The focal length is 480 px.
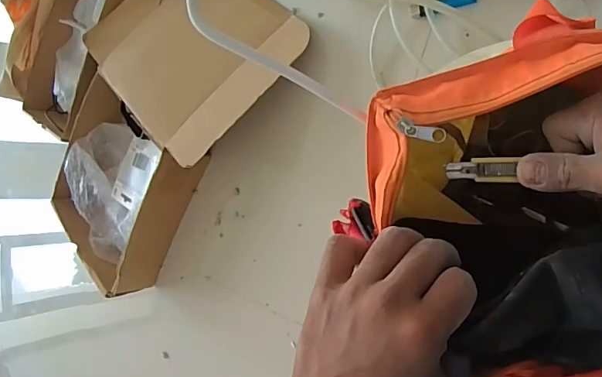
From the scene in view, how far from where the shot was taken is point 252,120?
0.664 meters

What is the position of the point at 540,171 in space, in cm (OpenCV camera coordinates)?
(14.4, -1.2, 26.2)

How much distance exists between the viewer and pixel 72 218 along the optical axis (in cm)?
76.7

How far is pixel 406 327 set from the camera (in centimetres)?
21.7

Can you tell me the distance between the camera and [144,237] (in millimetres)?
683

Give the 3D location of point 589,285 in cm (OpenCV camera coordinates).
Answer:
(14.1, 4.8, 20.0)

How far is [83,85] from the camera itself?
77.1cm

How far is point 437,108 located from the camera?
10.87 inches

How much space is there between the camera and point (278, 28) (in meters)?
0.627

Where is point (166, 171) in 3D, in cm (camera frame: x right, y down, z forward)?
(-18.8, -2.6, 63.9)

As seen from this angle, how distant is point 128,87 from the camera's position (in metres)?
0.687

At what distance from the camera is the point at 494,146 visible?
1.487ft
